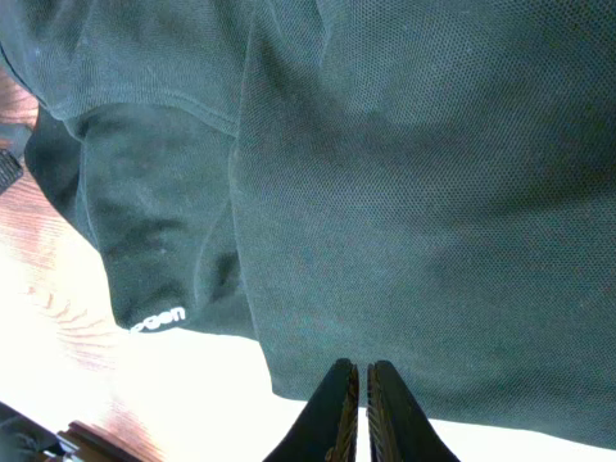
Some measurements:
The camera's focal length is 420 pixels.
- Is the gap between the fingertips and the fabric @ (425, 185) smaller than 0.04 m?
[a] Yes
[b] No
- b
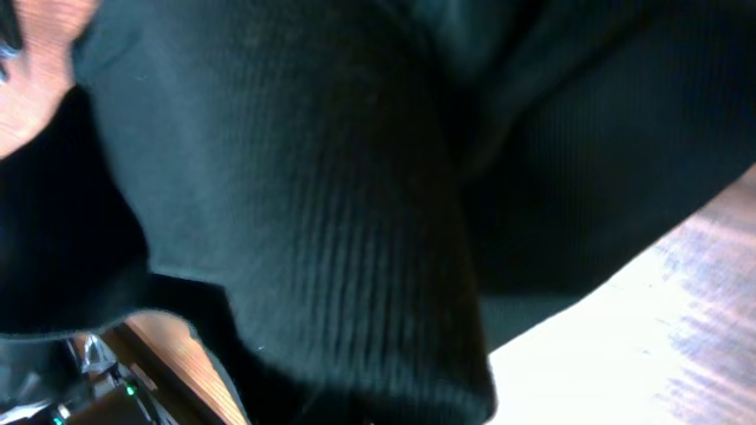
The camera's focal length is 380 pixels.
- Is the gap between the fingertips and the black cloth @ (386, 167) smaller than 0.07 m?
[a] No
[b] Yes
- b
